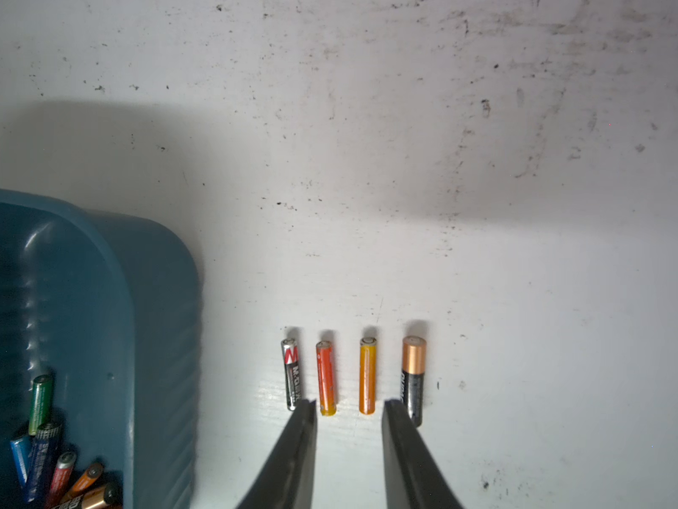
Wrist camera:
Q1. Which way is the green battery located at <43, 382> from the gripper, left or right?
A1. left

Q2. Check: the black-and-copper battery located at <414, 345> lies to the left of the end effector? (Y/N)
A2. N

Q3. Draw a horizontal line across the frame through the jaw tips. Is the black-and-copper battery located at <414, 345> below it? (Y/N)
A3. N

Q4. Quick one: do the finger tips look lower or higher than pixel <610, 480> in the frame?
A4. higher

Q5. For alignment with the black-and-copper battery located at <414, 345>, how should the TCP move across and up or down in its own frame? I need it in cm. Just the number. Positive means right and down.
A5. 4, 3

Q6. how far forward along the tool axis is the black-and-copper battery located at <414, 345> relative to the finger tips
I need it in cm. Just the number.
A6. 6

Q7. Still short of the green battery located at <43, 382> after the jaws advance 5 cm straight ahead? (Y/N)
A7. Y

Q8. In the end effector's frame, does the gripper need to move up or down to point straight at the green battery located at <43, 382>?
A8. down

